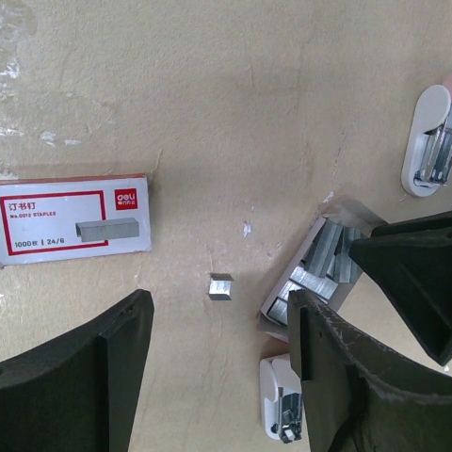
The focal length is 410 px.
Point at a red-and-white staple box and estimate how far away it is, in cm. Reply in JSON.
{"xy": [70, 218], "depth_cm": 18.4}
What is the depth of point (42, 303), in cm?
20.4
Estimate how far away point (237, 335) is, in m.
0.247
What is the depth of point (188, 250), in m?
0.223
